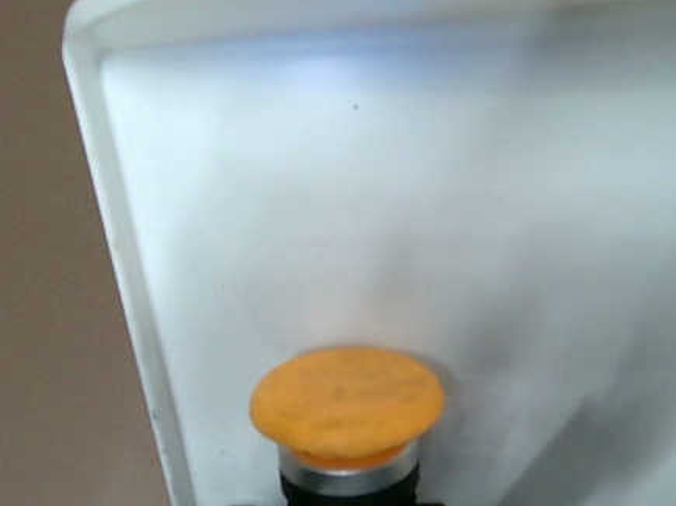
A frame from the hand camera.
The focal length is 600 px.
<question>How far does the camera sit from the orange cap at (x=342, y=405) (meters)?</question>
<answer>0.122 meters</answer>
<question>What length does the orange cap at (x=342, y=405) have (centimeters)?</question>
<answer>3.9 centimeters</answer>
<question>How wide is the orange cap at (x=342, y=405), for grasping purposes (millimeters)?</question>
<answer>26 millimeters</answer>
